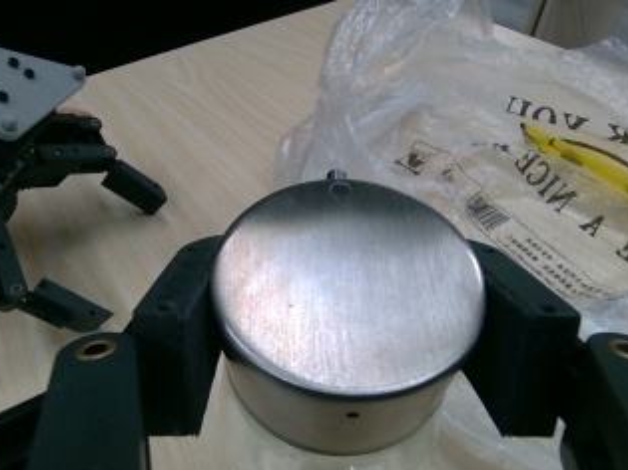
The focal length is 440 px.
Find the true width of the shiny metal lid at (347, 285). Round it.
Approximately 5cm.
What distance is the bag at (553, 144) from the camera at? Round it.
The depth is 32cm.
